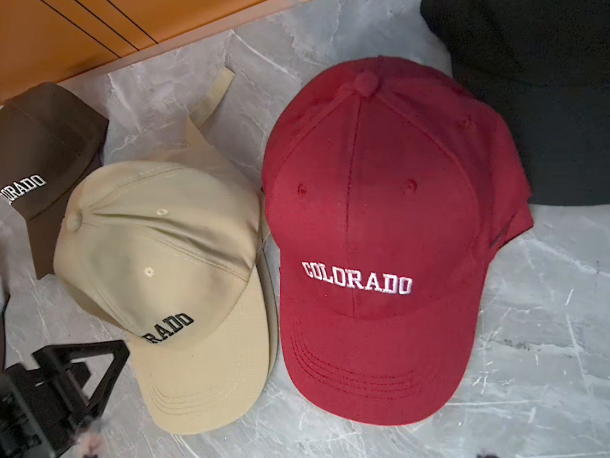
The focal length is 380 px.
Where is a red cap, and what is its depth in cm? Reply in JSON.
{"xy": [397, 188], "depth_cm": 22.5}
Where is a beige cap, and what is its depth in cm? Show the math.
Location: (158, 248)
Edge pixels: (111, 164), (261, 389)
Apparent size = √((261 − 111)² + (389 − 164)²) = 270 px
Physical size ≈ 22.6 cm
Distance from the camera = focal length × physical size / apparent size = 380 × 22.6 / 270 = 31.8 cm
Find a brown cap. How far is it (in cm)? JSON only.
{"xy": [46, 132], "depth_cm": 46.4}
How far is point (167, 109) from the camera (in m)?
0.479
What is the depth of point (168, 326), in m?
0.340
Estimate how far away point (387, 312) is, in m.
0.273
